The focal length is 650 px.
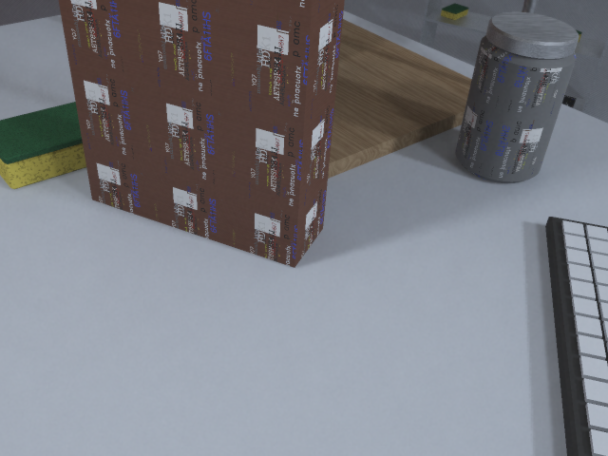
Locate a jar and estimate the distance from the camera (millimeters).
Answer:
[516,96], 541 millimeters

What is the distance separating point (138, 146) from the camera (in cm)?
48.3

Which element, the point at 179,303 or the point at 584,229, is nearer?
the point at 179,303

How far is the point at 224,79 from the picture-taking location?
418mm

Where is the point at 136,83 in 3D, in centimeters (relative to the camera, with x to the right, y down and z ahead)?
(-11.6, -10.0, 45.1)

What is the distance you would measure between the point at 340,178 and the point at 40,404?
1.039 ft

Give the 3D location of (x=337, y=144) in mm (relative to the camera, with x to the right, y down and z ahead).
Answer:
(32, -78, 604)

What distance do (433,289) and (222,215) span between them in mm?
166

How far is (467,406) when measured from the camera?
0.391 metres

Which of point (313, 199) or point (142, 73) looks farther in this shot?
point (313, 199)

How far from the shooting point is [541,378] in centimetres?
41.2

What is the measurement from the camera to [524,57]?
525 millimetres

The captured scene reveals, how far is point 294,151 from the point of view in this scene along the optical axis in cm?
42.6

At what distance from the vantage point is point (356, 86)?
0.708 m

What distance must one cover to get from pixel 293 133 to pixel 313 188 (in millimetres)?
63

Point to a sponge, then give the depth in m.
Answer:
[34, 145], 0.542 m

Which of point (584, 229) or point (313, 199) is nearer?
point (313, 199)

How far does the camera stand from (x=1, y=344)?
0.411m

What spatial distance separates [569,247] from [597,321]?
82 millimetres
